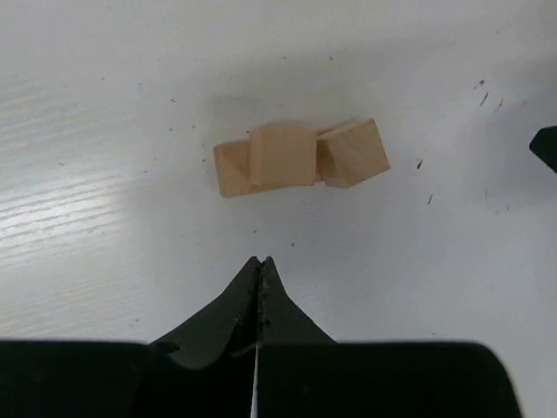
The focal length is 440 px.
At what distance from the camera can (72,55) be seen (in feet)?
0.756

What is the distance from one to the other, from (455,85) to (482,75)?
2.3 cm

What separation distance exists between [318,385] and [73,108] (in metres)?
0.240

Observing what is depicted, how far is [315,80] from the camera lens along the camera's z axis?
26.9 centimetres

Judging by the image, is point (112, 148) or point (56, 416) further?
point (112, 148)

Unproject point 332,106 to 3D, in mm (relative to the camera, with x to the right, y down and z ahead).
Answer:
(34, -64, 274)

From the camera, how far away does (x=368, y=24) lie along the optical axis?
275mm

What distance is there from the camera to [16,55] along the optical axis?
22.3 cm

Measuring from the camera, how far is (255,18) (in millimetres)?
255

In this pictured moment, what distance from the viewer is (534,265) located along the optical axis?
1.090ft

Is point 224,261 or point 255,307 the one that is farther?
point 224,261

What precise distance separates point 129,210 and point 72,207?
30 millimetres

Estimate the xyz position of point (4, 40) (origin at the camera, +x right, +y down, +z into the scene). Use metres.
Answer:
(-0.140, -0.086, 0.221)

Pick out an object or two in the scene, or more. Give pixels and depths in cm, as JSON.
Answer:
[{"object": "tower", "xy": [296, 156], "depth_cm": 22.4}]

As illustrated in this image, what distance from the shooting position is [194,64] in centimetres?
24.9

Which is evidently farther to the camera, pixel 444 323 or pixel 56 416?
pixel 444 323

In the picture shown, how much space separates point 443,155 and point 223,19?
0.169 metres

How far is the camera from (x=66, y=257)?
23.9 centimetres
